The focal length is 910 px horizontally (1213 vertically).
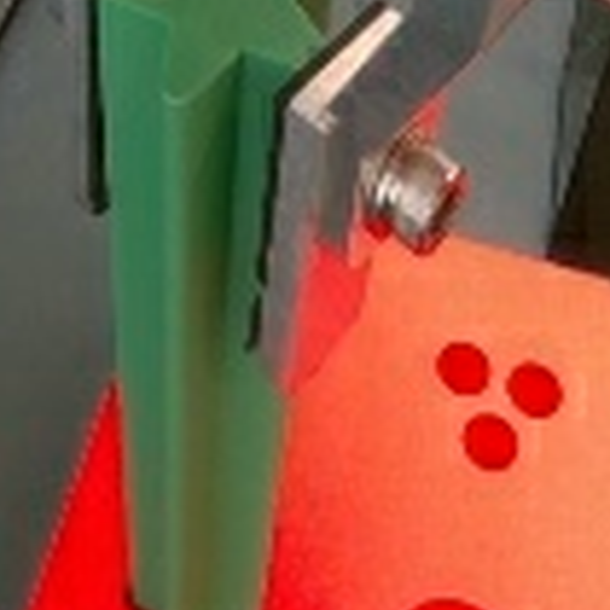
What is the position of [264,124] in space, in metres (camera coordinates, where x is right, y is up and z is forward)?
(-0.006, 0.019, 0.130)

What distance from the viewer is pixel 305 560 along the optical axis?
0.24 meters

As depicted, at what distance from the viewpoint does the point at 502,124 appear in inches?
15.74

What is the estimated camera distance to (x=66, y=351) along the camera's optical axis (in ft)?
1.07

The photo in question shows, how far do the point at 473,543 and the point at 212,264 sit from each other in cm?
13.1

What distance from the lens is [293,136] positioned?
11.3 centimetres

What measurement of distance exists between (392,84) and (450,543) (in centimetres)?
15.1

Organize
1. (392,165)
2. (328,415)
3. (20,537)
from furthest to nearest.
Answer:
(20,537) > (328,415) > (392,165)

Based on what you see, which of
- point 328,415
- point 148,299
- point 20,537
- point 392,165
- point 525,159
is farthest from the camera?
point 525,159

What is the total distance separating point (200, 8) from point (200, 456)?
6.4 centimetres

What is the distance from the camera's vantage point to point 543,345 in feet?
0.92

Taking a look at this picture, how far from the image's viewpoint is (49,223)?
35.7 cm

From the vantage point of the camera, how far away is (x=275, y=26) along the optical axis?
13.2 centimetres

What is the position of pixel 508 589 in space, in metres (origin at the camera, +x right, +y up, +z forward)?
(0.051, -0.055, 0.239)

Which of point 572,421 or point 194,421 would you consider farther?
point 572,421

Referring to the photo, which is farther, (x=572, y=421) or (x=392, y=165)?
(x=572, y=421)

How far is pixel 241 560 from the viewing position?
0.19 metres

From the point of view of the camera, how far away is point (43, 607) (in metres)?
0.23

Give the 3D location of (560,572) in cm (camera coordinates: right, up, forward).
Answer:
(6.5, -5.2, 24.3)

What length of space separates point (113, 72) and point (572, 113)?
0.30 metres

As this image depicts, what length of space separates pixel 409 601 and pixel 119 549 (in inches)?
3.00

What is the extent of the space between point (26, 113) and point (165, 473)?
0.25 m
